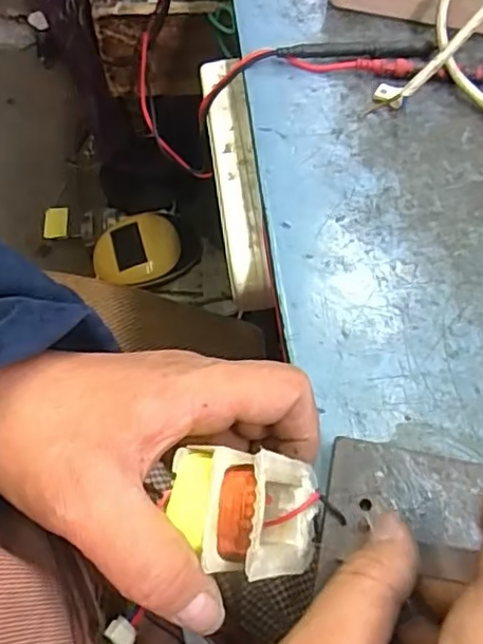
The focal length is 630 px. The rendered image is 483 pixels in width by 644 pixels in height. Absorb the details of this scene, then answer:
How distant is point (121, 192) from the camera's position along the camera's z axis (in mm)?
1257

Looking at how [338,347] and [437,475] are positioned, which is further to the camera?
[338,347]

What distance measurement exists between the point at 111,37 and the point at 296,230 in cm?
32.7

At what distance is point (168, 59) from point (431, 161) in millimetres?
318

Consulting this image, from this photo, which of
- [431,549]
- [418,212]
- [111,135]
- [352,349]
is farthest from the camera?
[111,135]

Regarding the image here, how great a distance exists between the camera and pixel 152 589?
20.9cm

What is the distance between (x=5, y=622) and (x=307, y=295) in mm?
192

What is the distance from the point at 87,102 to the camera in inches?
56.88

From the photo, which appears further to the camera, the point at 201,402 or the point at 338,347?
the point at 338,347

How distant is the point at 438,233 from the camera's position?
1.110ft

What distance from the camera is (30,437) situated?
22.6 cm

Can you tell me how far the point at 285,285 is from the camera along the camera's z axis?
1.065ft

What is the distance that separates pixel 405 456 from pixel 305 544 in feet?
0.188

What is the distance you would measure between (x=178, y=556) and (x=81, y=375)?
0.255 ft

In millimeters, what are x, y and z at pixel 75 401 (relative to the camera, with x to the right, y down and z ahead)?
(-61, 29, 236)

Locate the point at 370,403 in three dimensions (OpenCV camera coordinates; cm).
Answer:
(6.1, 3.8, 29.8)

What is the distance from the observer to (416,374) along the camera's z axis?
305 millimetres

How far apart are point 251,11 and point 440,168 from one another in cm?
17.1

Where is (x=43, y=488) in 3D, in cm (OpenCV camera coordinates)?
(-6.6, 5.5, 21.6)

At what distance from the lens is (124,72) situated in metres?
0.590

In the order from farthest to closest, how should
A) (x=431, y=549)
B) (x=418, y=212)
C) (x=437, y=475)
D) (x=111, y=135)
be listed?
(x=111, y=135)
(x=418, y=212)
(x=437, y=475)
(x=431, y=549)

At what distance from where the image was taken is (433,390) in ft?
0.988

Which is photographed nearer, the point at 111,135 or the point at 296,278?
the point at 296,278
